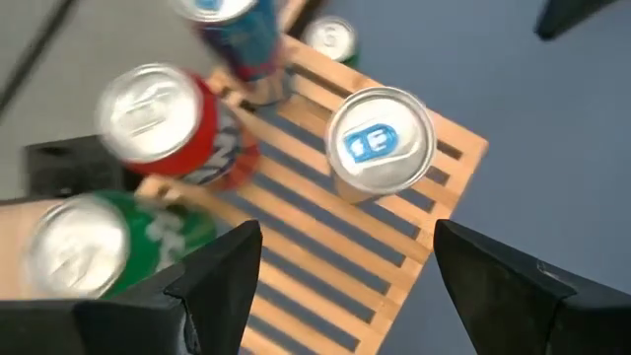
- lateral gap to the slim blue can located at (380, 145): Right by 1.6cm.
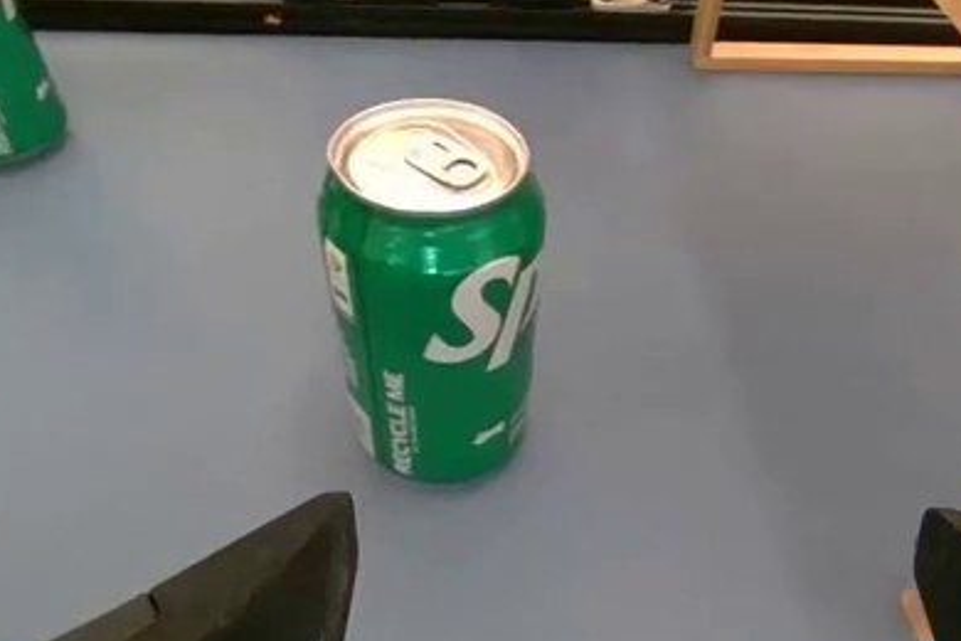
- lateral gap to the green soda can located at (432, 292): Left by 4.8cm.
